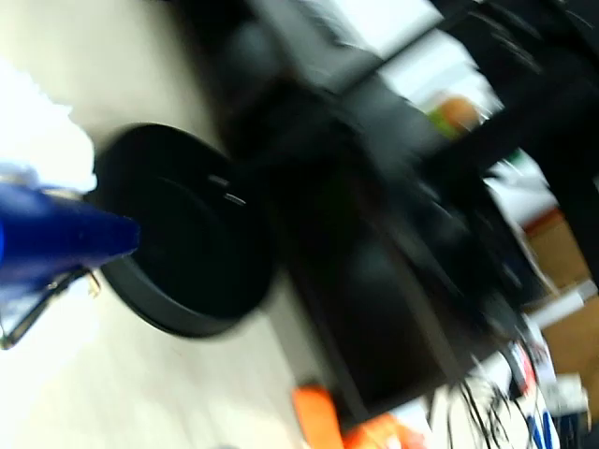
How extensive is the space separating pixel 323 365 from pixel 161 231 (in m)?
0.166

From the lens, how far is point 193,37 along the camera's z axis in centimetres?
48.7

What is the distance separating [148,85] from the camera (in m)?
0.450

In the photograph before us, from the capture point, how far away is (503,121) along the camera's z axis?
42.8 cm

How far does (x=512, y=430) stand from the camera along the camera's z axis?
2.030ft

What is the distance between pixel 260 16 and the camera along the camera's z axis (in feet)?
1.338

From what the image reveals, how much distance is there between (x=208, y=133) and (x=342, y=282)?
0.596ft

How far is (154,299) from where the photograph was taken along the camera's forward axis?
0.316 m

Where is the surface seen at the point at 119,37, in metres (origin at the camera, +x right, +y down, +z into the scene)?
(-0.190, -0.184, 0.449)

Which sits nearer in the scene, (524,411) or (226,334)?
(226,334)

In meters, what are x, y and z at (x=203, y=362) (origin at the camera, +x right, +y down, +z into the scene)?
(-0.078, 0.081, 0.344)

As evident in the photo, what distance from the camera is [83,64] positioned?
0.395 meters

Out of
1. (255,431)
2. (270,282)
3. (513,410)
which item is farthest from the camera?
(513,410)

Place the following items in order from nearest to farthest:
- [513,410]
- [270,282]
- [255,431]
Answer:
[255,431] < [270,282] < [513,410]

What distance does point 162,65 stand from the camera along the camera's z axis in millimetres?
480

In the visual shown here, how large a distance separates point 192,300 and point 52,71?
8.34 inches

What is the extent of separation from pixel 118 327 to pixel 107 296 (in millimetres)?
20

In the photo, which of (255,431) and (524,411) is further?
(524,411)

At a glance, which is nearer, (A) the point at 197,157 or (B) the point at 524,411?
(A) the point at 197,157

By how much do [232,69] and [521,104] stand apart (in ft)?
0.823

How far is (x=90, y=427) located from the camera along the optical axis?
253 millimetres

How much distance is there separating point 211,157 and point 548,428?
2.021ft

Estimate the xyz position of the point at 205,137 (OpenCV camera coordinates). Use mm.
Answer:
(-105, -88, 475)
